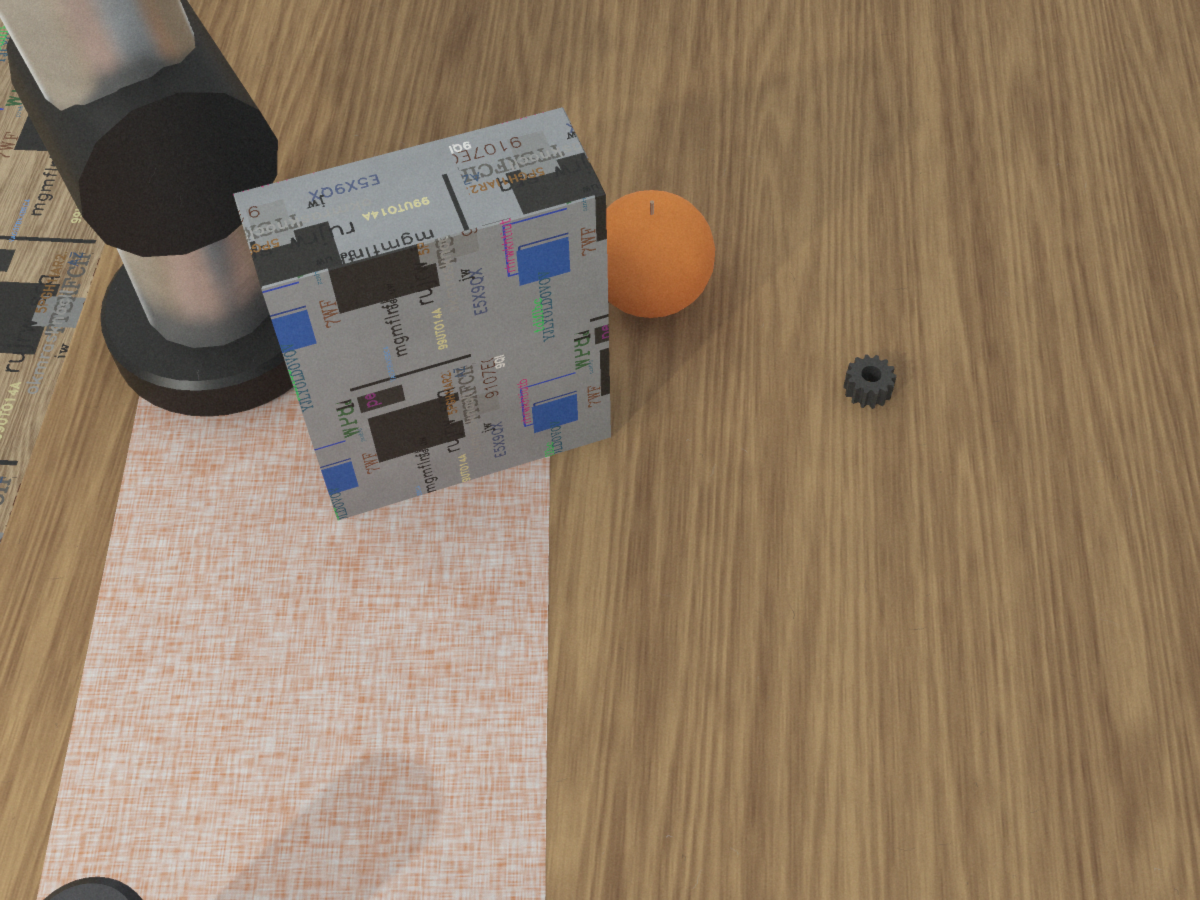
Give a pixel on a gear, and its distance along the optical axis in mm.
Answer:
[873, 374], 887 mm

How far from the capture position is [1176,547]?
2.705ft

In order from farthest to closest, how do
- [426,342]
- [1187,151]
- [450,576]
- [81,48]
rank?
[1187,151]
[450,576]
[426,342]
[81,48]

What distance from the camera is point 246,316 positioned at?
2.838 ft

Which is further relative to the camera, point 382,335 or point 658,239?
point 658,239

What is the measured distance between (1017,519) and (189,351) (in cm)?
49.9

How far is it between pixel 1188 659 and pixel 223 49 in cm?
78.0

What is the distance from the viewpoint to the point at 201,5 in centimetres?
110.0

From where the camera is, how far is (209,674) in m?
0.791

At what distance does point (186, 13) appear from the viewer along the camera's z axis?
0.764m

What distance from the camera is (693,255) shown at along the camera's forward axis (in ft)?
2.869

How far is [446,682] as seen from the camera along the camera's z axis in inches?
30.93

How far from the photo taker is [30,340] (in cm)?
186.9

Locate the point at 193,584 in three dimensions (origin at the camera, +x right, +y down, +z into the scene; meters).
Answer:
(-0.231, 0.076, 0.822)

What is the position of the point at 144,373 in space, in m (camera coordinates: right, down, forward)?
(-0.272, -0.046, 0.863)

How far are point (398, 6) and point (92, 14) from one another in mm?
458

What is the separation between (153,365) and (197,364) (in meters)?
0.026

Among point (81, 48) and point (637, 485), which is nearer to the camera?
point (81, 48)
